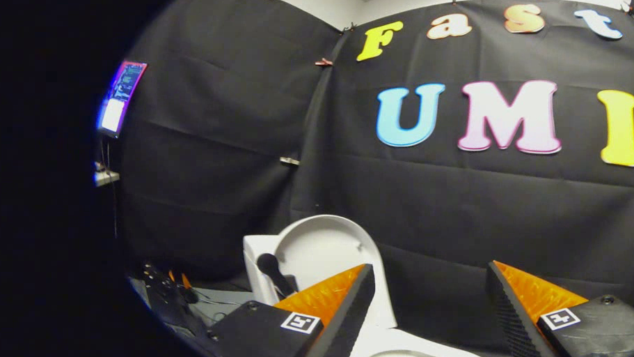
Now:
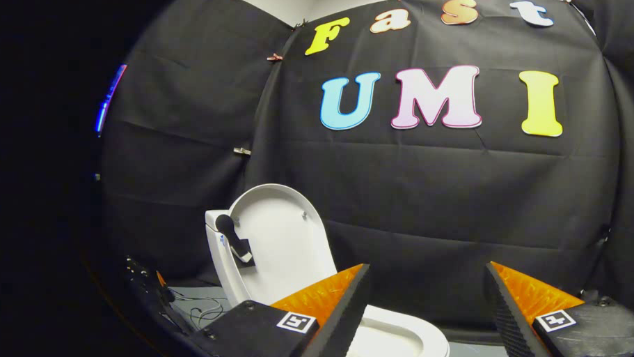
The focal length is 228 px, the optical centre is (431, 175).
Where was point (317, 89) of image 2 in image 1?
[372, 99]
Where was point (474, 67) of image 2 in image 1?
[550, 83]
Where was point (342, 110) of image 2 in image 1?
[402, 125]
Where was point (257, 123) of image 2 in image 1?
[306, 132]
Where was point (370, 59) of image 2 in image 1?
[431, 68]
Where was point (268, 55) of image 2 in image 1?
[316, 59]
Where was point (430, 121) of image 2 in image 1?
[503, 144]
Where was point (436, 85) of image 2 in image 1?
[508, 102]
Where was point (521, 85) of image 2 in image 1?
[600, 106]
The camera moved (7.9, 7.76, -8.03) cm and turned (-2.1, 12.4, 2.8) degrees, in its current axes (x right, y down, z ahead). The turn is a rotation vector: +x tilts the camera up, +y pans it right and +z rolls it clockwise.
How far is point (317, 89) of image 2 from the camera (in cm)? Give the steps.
Match in image 1: (372, 99)
Lens distortion: too large to triangulate
Depth by eye ≈ 105.1 cm
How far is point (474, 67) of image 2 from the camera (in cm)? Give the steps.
Match in image 1: (550, 83)
Lens distortion: too large to triangulate
Depth by eye ≈ 84.3 cm
